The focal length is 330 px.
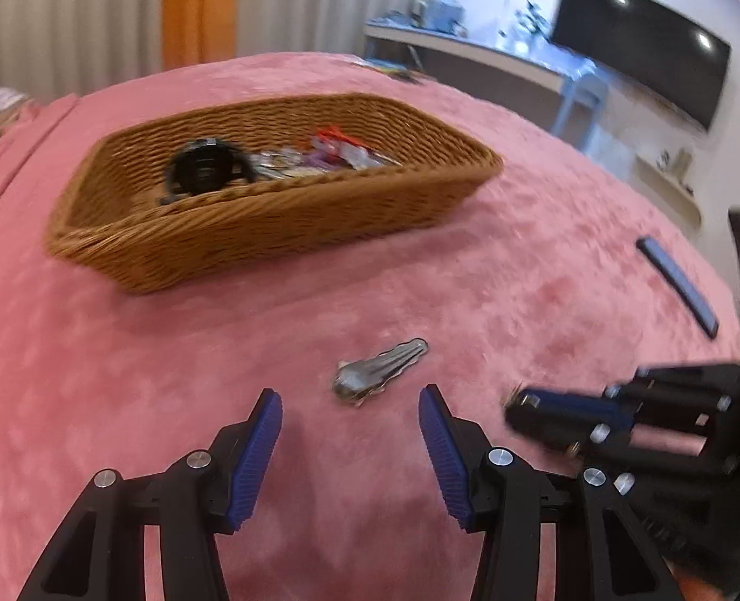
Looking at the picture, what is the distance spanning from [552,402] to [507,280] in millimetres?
105

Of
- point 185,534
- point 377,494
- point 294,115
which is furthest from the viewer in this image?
point 294,115

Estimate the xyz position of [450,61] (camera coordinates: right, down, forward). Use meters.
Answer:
(0.539, -1.543, 1.690)

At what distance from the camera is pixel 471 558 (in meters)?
0.096

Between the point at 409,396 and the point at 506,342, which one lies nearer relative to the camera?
the point at 409,396

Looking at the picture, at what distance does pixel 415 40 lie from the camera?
141.5 centimetres

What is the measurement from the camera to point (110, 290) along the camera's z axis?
15.8 centimetres

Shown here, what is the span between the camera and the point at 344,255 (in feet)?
0.674

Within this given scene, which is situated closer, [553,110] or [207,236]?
[207,236]

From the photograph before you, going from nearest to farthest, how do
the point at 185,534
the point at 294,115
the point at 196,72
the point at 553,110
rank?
the point at 185,534 < the point at 294,115 < the point at 196,72 < the point at 553,110

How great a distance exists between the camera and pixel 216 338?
150mm

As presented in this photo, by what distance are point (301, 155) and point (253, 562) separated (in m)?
0.276

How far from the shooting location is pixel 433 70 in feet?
6.091

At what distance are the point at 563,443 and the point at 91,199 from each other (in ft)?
0.930

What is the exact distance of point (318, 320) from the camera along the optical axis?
0.168 m

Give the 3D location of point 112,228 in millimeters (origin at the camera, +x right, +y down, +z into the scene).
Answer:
(-108, -32, 107)

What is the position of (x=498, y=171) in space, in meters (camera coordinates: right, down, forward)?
(0.088, -0.088, 0.203)

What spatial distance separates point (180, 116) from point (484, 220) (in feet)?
0.910

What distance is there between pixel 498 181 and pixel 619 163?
1600 mm

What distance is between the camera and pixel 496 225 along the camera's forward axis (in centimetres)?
26.2

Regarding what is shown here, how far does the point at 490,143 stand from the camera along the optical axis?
17.22 inches

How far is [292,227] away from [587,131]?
186.7cm

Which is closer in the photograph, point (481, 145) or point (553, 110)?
point (481, 145)
